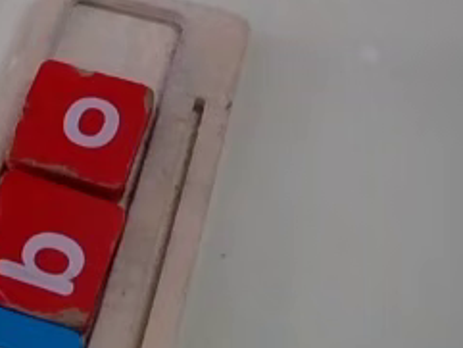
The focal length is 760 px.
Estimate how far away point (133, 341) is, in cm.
16.6
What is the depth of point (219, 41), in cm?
21.4
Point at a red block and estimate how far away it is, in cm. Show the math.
Pixel: (47, 239)
Opposite edges: (21, 310), (63, 186)
Size in pixels = sqrt((63 - 21)**2 + (310 - 186)**2) = 131 px
Actual size ~ 3.0 cm
Depth = focal length * actual size / size in pixels = 760 * 3.0 / 131 = 17.4 cm
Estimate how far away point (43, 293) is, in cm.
16.3
